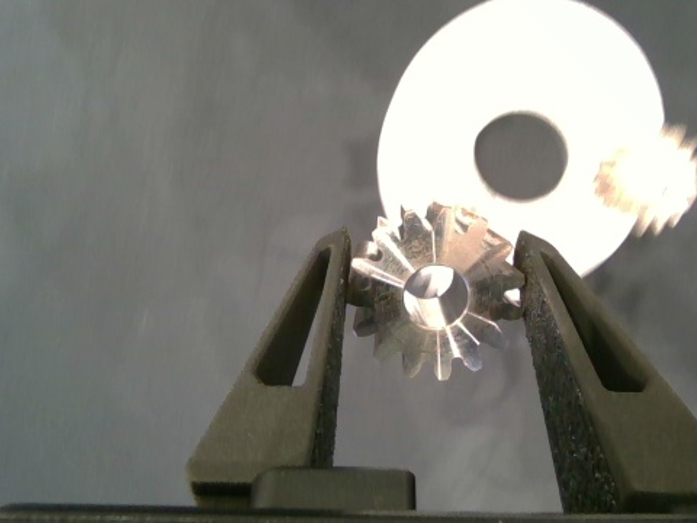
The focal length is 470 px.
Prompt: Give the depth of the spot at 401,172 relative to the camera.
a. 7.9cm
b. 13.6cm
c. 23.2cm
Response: c

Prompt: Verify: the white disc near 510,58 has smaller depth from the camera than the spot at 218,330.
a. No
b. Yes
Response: b

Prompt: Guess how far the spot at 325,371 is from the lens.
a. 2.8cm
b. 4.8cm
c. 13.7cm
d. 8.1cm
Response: d

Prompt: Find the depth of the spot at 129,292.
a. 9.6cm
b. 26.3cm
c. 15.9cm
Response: b

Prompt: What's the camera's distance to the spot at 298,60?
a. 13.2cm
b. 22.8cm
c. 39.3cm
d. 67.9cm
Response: b

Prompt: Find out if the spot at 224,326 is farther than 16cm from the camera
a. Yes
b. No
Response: a

